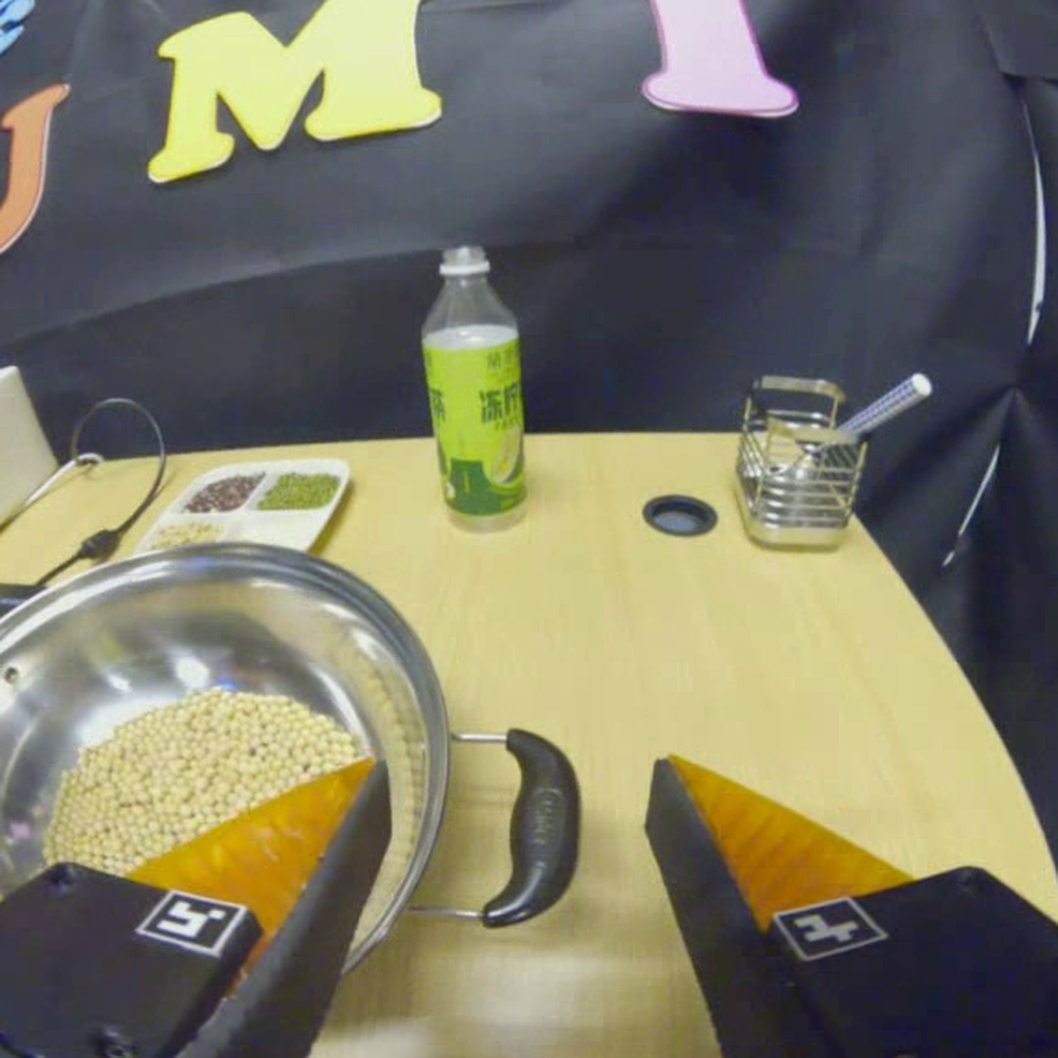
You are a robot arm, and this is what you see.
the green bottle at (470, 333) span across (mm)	57
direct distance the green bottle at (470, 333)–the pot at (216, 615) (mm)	235
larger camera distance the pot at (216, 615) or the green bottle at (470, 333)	green bottle
